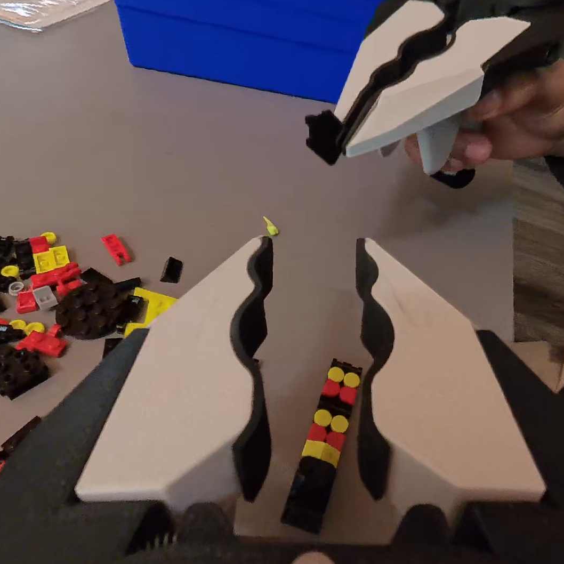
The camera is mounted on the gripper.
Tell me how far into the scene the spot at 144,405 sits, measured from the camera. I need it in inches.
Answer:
3 in.
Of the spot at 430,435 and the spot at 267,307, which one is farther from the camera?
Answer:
The spot at 267,307.
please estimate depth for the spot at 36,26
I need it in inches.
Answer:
17 in.
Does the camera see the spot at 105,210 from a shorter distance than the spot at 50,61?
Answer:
Yes.
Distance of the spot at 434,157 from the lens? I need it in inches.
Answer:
8 in.
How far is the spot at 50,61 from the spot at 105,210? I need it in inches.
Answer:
8 in.
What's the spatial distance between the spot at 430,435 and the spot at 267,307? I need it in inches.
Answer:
7 in.
